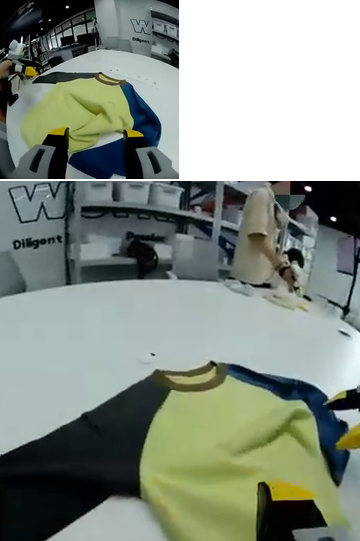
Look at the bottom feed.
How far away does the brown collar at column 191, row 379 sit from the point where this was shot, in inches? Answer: 14.7 in
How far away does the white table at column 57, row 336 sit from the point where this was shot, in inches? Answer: 16.8 in
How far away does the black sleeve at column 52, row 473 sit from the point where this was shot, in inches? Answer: 6.8 in
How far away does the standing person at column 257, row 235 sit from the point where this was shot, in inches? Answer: 48.1 in
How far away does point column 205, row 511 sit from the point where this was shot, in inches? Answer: 7.5 in
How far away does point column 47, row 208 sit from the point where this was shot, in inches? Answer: 63.5 in
